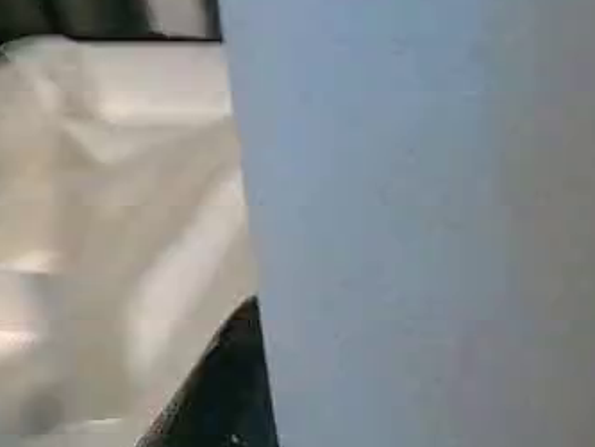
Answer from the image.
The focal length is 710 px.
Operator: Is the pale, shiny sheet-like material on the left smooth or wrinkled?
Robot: Wrinkled
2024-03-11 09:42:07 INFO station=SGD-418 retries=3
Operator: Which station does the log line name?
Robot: The log line names station SGD-418.
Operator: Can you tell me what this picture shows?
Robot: A plain bluish-grey surface fills the right side up close, with pale crumpled material on the left and a dark pointed shape at the bottom.
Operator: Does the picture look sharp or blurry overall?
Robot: Blurry
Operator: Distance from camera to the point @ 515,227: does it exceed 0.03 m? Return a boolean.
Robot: True
